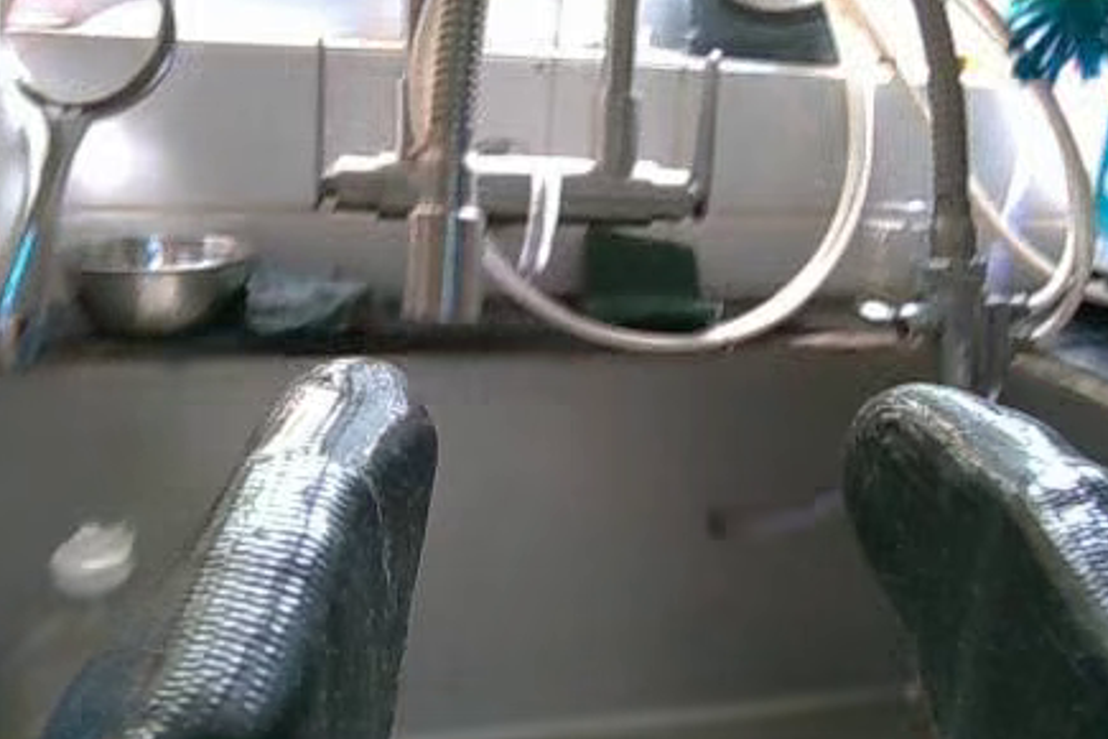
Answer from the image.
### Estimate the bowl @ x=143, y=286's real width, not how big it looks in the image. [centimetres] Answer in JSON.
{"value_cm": 7.2}

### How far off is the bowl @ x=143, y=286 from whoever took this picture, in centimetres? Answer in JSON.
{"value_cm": 45.4}

